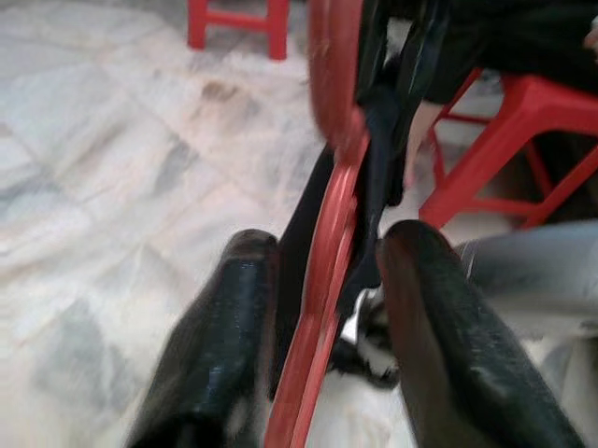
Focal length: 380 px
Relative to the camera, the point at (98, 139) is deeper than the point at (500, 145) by 15.8 centimetres.
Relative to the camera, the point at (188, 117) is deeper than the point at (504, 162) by 21.5 centimetres.
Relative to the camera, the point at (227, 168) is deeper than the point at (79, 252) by 18.0 centimetres.
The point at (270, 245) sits 9.6 centimetres from the camera.
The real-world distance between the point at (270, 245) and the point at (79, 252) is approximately 91.2 centimetres.
